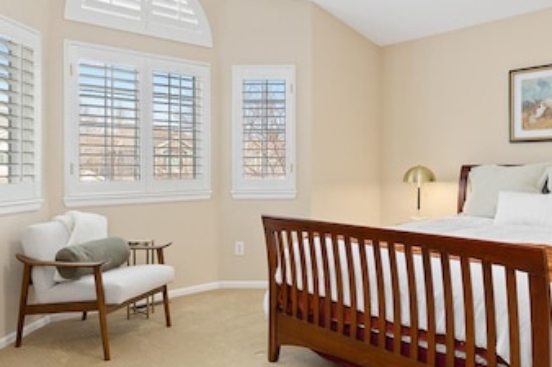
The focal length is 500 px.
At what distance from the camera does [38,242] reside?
3360mm

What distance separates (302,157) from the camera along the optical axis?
15.6ft

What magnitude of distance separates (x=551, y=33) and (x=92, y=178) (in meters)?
3.96

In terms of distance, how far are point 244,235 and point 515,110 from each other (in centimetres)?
274

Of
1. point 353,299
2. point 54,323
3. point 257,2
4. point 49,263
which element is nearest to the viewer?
point 353,299

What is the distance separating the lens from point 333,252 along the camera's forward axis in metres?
2.60

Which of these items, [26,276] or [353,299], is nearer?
[353,299]

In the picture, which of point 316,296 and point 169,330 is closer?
point 316,296

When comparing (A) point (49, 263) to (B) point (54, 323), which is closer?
(A) point (49, 263)

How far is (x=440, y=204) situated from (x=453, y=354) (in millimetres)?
2906

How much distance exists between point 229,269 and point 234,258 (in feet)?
0.39

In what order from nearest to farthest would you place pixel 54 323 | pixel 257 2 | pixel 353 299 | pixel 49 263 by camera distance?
1. pixel 353 299
2. pixel 49 263
3. pixel 54 323
4. pixel 257 2

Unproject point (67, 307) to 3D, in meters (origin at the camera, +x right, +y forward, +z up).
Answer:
(-1.29, 3.32, -0.78)

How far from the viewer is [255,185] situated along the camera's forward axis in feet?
15.7

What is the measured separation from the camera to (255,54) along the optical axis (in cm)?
475

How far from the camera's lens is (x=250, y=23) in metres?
4.73

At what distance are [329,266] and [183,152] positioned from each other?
2.33 m

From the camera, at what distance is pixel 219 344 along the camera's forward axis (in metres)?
3.41

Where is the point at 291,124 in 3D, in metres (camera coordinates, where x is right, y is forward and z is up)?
(0.17, 4.76, 0.57)

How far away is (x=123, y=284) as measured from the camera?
3308mm

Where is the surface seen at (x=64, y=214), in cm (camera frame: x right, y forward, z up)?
(-157, 395, -23)

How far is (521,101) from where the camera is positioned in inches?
161

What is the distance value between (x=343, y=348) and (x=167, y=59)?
299 centimetres
